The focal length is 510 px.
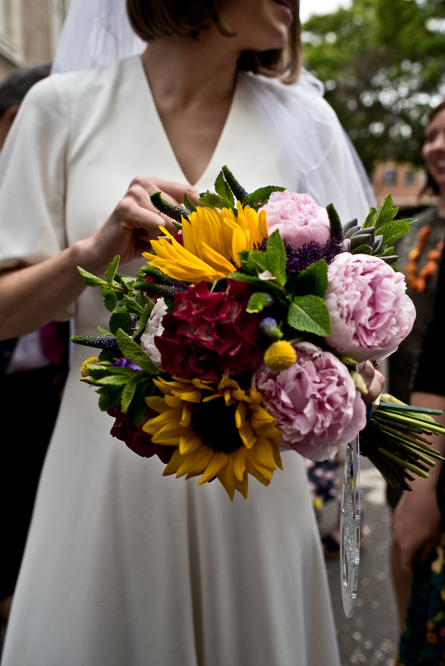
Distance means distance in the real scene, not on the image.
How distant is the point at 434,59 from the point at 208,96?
14.3 meters

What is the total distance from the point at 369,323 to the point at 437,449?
103cm

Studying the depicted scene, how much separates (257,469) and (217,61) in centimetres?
124

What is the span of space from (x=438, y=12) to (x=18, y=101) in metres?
12.6

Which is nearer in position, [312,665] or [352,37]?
[312,665]

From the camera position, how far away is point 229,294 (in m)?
0.74

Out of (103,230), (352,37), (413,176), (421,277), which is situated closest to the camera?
(103,230)

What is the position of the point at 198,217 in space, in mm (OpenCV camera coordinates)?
(-37, -183, 814)

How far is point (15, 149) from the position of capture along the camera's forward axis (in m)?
1.37

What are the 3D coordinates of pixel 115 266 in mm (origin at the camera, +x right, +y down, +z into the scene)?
(-186, -116, 896)

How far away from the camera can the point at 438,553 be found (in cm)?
163

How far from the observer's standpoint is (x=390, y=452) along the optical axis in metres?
1.10

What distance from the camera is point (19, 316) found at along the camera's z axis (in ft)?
4.43

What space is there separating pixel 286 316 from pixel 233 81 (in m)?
1.19

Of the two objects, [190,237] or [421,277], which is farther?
[421,277]

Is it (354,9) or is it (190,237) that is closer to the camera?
(190,237)

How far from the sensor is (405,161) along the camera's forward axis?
14.6 m

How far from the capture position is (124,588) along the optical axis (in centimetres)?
121

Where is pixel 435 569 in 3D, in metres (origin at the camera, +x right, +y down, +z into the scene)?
(0.68, 0.75, 1.63)

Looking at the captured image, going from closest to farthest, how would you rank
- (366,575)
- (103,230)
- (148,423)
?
1. (148,423)
2. (103,230)
3. (366,575)

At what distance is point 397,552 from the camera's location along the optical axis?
234 centimetres

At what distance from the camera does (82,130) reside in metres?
1.42

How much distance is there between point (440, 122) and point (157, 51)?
1794 mm
